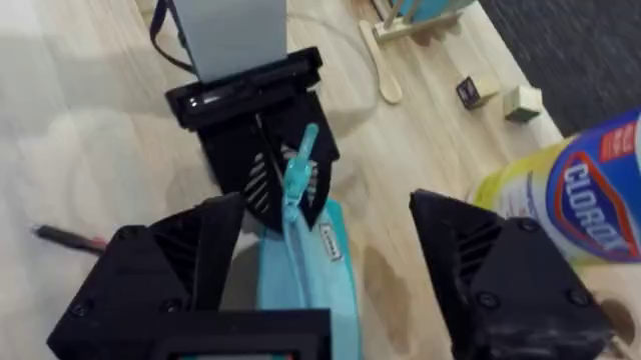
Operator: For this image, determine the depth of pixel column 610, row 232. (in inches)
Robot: 9.6 inches
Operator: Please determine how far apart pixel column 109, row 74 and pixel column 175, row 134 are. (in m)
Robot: 0.089 meters
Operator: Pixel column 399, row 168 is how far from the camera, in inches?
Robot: 15.4 inches
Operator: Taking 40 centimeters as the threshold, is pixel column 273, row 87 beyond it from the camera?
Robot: no
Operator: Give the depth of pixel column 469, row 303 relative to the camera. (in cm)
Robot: 11.3 centimeters
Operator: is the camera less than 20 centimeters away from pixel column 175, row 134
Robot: no
